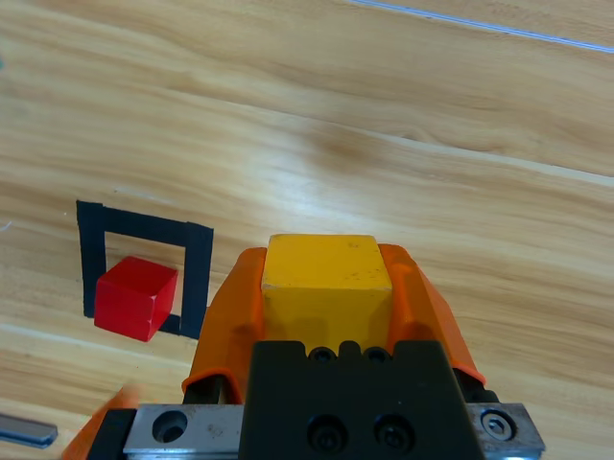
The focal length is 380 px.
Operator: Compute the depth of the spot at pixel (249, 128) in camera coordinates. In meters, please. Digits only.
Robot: 0.238
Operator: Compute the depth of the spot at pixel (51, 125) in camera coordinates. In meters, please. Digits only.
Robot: 0.249
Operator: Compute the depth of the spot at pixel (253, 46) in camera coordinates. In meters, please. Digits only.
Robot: 0.220
